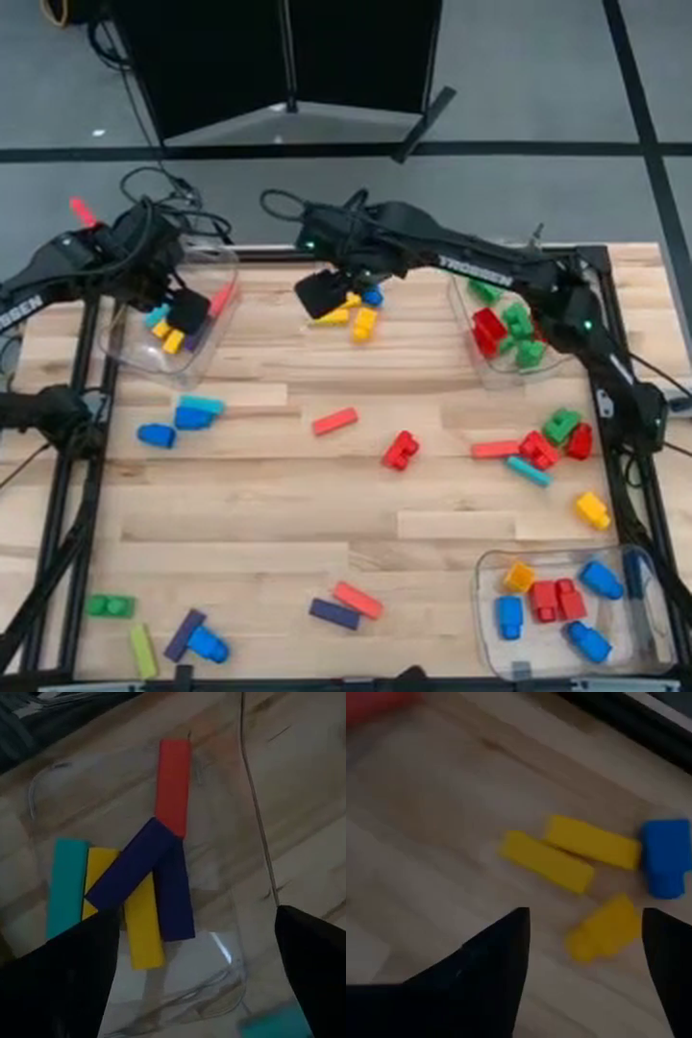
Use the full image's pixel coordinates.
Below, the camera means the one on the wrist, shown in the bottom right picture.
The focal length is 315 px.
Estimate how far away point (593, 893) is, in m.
0.257
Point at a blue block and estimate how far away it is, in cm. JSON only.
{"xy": [667, 855], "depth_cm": 22.6}
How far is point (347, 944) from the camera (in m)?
0.259
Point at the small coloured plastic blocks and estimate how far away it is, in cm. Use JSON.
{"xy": [592, 843], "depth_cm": 24.3}
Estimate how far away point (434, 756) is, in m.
0.265
